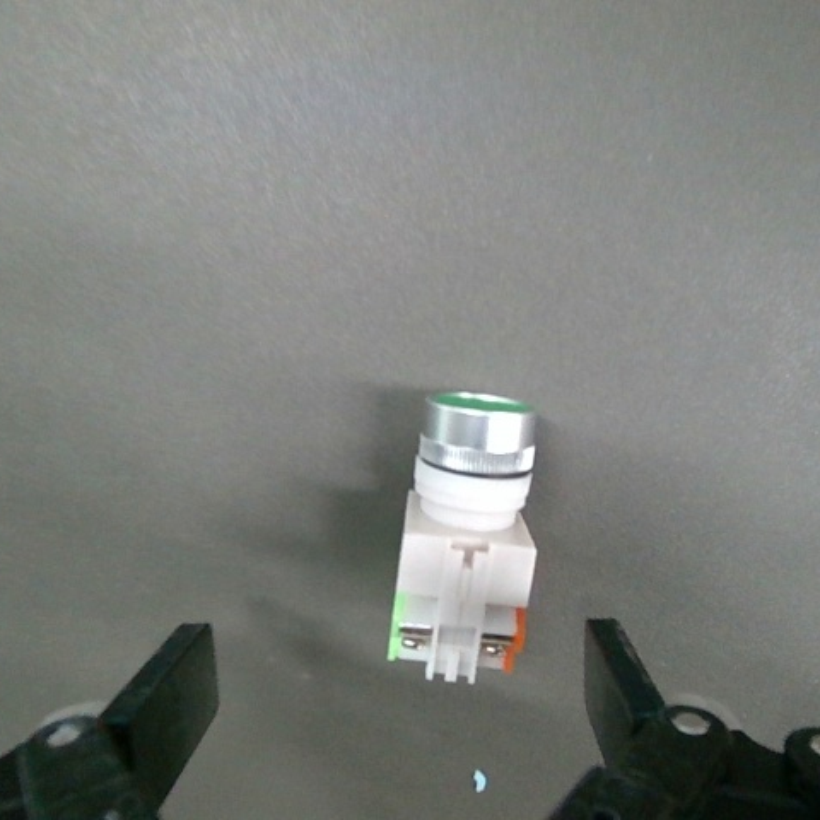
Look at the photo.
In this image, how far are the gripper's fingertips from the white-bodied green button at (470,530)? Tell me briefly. Roughly 1.7 inches.
